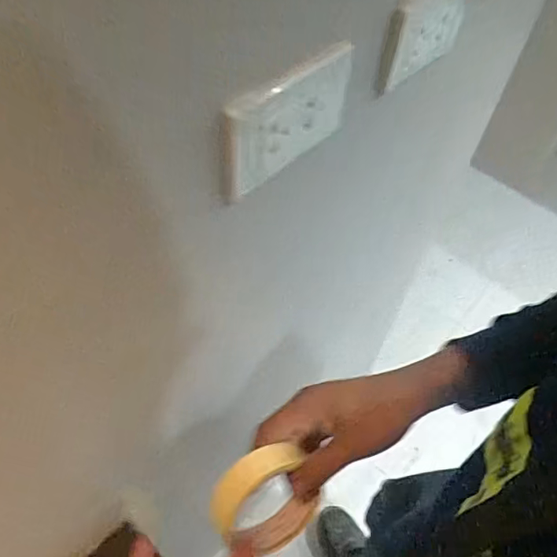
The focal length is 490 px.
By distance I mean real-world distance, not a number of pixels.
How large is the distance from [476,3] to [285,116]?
310 millimetres

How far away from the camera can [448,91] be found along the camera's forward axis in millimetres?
676

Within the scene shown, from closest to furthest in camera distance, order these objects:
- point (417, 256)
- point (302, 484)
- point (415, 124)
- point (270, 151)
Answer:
point (270, 151)
point (302, 484)
point (415, 124)
point (417, 256)

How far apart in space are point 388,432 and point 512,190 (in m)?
2.054

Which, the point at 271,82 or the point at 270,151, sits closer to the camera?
the point at 271,82

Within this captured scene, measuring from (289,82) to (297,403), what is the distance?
9.43 inches

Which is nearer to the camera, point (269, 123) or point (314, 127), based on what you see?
point (269, 123)

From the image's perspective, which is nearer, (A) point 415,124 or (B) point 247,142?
(B) point 247,142

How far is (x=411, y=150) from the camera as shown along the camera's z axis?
80.0cm

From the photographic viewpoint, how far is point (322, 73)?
0.328 metres

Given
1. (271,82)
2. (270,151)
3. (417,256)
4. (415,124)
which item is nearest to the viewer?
(271,82)

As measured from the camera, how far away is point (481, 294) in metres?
2.140

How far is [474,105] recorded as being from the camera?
77.6cm

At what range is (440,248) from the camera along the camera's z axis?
1978mm

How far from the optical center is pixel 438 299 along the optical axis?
204.5 centimetres

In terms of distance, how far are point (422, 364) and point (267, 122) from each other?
0.798ft

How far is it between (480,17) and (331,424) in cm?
46.3

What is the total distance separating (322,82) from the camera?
1.101 feet

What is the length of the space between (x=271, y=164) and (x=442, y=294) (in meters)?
1.848

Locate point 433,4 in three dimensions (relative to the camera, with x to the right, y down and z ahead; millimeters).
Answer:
(127, -224, 403)

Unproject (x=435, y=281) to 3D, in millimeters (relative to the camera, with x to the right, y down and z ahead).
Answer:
(650, 12, 2037)

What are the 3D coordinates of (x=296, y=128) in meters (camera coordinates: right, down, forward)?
(0.013, -0.103, 0.341)

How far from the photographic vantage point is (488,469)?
0.356 meters
